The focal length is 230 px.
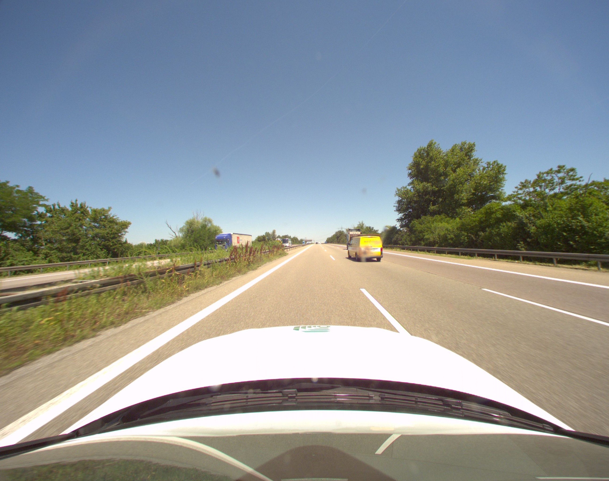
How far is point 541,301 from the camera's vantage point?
5517mm

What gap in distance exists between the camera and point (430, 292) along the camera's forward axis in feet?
22.1

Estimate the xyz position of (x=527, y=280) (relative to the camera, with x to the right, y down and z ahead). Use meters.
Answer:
(8.13, 1.50, 8.46)

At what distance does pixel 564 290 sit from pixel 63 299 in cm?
1188

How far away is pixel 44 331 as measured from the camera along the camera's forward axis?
3610 millimetres

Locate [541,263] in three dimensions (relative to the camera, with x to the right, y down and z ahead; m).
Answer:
(14.17, 1.47, 13.86)

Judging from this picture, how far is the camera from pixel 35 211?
2298 centimetres

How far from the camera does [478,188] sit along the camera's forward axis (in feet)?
123

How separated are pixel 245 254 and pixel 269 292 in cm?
749

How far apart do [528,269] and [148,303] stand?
16198 mm

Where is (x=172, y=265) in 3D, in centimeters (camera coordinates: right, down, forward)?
(-479, 93, 799)

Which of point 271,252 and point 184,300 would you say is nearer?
point 184,300

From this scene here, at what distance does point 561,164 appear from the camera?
55.4 feet

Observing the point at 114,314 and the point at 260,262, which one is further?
the point at 260,262

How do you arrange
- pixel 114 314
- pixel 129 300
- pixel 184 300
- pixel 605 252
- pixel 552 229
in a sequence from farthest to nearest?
1. pixel 552 229
2. pixel 605 252
3. pixel 184 300
4. pixel 129 300
5. pixel 114 314

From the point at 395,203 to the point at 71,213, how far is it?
49647mm

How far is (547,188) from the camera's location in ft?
59.7

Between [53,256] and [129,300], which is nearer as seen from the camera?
[129,300]

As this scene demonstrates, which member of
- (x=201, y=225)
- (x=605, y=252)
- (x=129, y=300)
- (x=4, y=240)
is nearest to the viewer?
(x=129, y=300)

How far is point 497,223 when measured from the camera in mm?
19553

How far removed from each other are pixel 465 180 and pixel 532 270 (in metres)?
30.8

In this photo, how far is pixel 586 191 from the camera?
14.6 metres

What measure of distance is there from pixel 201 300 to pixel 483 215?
2500cm
